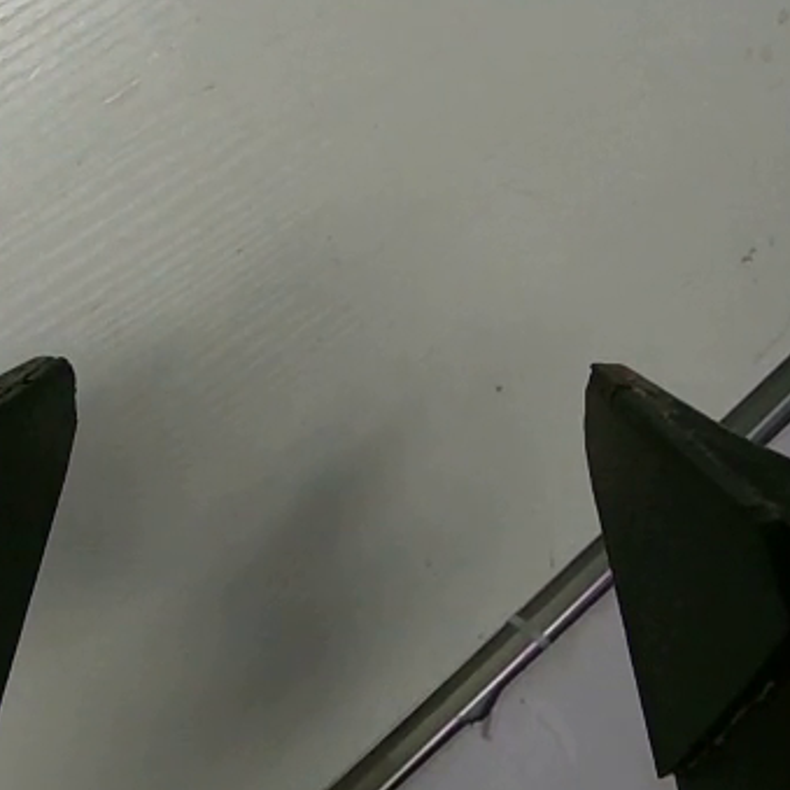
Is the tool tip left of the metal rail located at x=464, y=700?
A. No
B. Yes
B
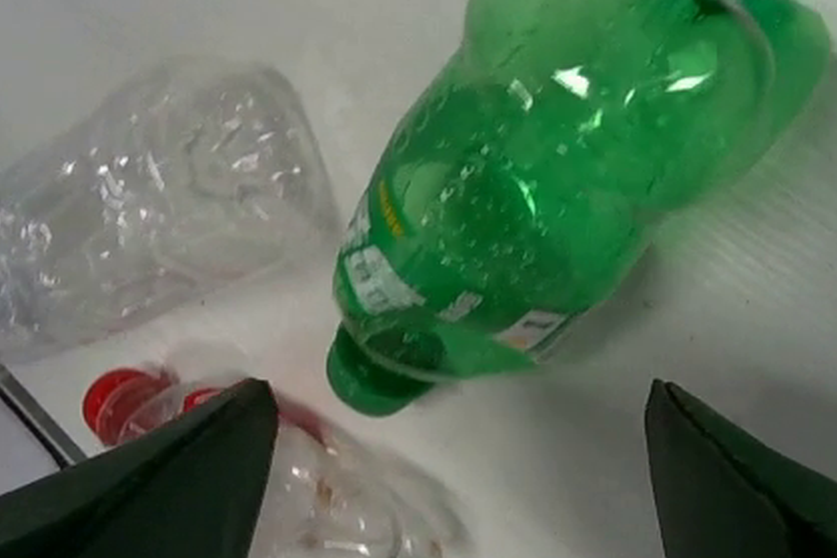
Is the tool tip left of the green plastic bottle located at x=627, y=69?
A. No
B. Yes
B
